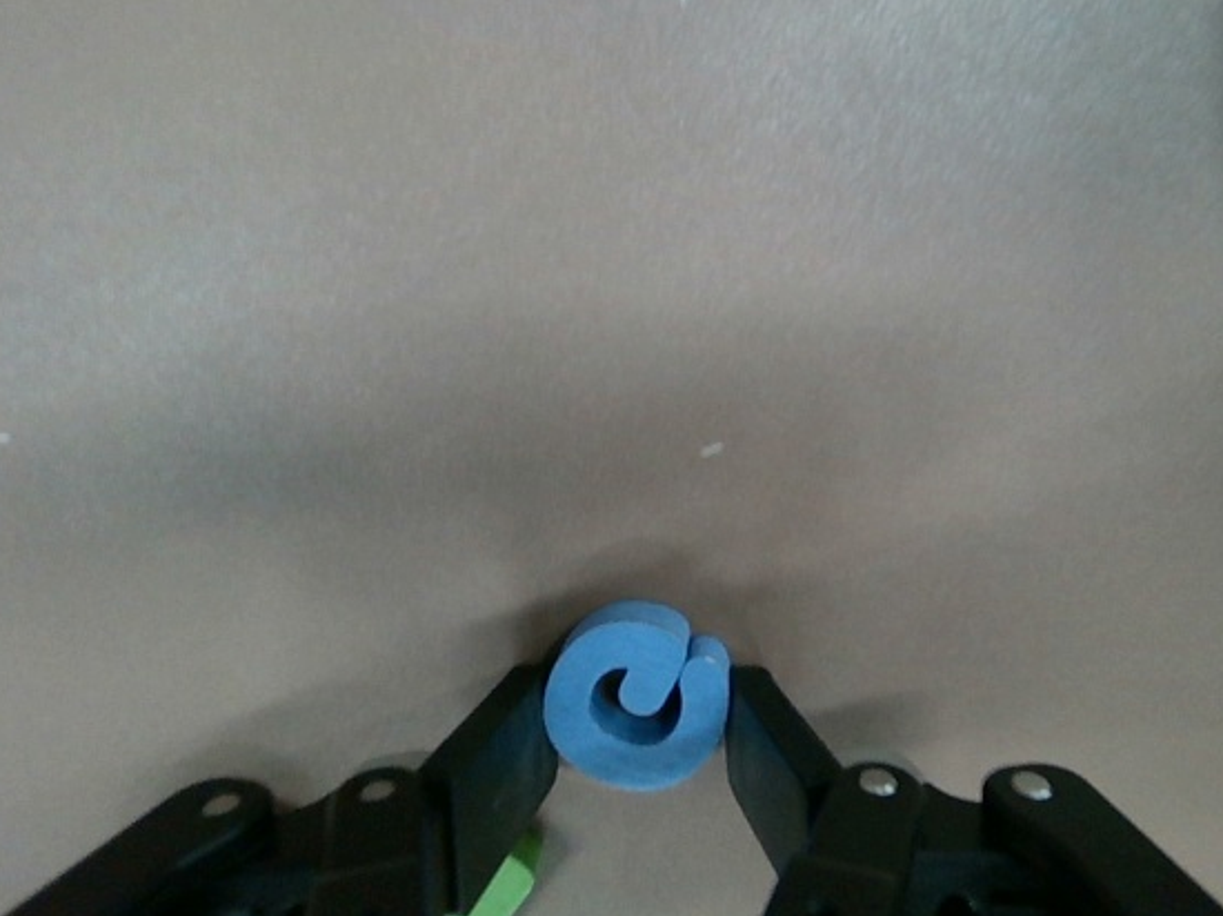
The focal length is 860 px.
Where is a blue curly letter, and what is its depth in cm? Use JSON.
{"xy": [637, 694], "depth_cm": 14.4}
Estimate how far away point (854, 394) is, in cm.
14.2
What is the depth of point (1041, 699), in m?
0.150
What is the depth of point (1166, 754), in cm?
15.1
